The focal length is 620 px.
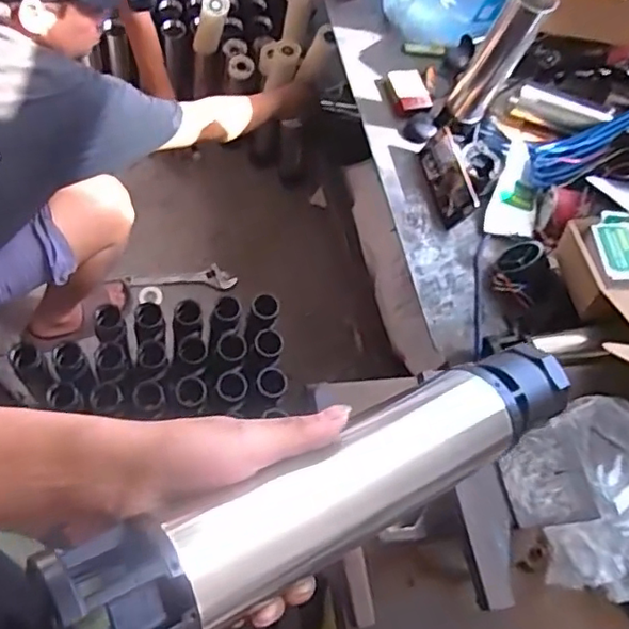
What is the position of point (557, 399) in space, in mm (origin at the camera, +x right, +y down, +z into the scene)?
(165, 56, 476)

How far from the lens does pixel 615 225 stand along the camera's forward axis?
3.287 ft

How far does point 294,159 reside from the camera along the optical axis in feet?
5.968

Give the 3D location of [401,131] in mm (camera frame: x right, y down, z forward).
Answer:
(156, -343, 1174)

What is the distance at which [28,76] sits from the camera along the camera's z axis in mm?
943

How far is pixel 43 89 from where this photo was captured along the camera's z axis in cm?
96.2

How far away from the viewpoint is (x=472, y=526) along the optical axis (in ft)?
1.972

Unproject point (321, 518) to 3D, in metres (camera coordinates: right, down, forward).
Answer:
(0.001, 0.106, 0.343)

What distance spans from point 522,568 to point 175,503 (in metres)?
0.566

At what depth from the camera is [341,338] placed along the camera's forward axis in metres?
1.591

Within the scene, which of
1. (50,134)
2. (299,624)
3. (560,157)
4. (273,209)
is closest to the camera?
(50,134)

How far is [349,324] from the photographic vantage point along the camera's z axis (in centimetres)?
160.8

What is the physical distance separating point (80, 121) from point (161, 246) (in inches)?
30.33

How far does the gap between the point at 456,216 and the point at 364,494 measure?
79.5 cm

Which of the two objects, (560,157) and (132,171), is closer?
(560,157)

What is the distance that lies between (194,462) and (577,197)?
0.935 m

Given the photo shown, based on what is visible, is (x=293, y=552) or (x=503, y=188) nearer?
(x=293, y=552)

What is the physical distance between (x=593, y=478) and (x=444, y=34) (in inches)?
34.93

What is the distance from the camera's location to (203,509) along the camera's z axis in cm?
31.8

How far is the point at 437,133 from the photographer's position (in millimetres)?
1135

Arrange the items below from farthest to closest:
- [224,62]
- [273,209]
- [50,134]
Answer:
[273,209]
[224,62]
[50,134]

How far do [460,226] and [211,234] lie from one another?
0.899m

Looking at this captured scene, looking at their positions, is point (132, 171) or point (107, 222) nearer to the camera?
point (107, 222)
